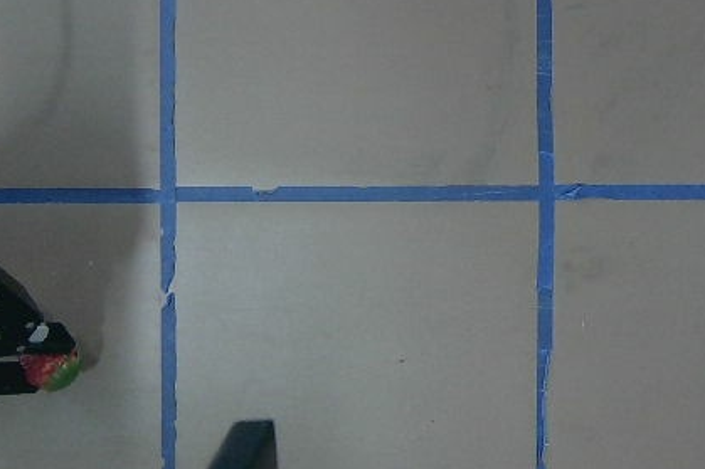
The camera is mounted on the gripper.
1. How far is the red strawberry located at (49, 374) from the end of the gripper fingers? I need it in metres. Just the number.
0.385
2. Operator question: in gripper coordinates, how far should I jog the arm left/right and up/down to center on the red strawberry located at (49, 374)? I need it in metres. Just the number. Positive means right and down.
[-0.247, 0.100]
